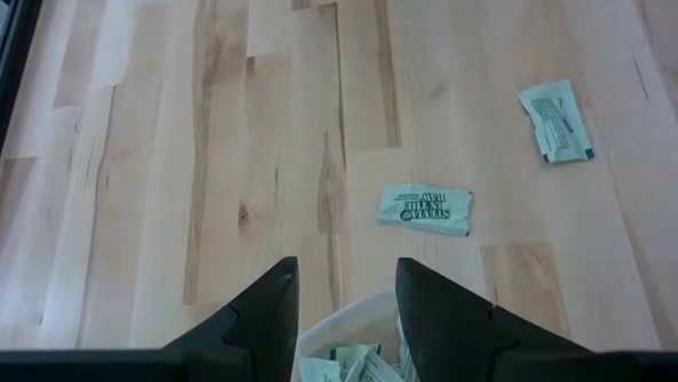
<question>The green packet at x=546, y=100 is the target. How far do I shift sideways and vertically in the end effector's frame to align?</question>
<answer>Right: 15.4 cm / up: 3.9 cm</answer>
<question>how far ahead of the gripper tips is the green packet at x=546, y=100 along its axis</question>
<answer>17.5 cm</answer>
